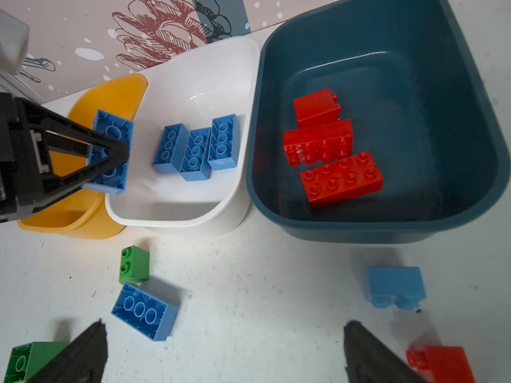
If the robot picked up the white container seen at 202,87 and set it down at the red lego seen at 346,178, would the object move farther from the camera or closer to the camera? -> closer
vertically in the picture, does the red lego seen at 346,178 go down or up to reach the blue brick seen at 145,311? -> down
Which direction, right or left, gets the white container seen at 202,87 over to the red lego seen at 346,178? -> right
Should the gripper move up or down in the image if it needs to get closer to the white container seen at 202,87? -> up
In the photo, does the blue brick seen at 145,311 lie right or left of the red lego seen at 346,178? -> left
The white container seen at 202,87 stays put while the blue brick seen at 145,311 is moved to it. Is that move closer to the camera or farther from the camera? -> farther
